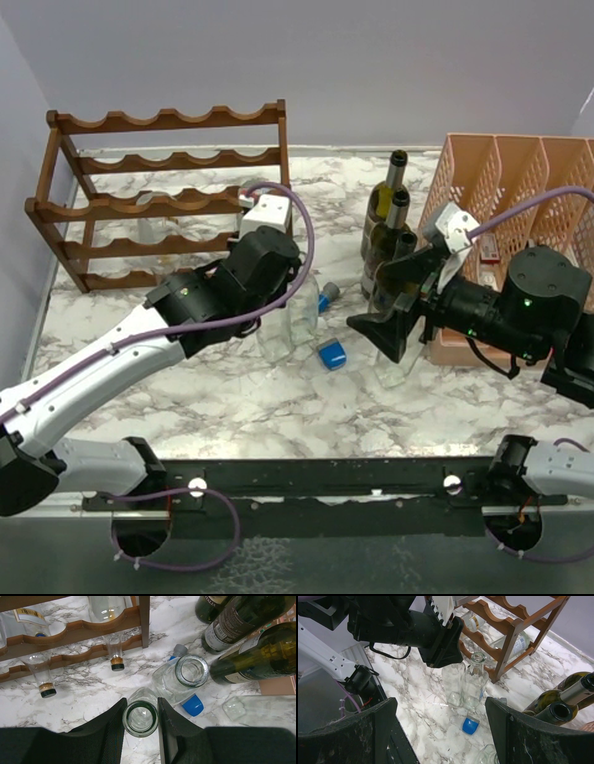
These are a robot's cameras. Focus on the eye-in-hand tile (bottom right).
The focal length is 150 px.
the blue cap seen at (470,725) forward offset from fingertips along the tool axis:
11.7cm
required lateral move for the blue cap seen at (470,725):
Right
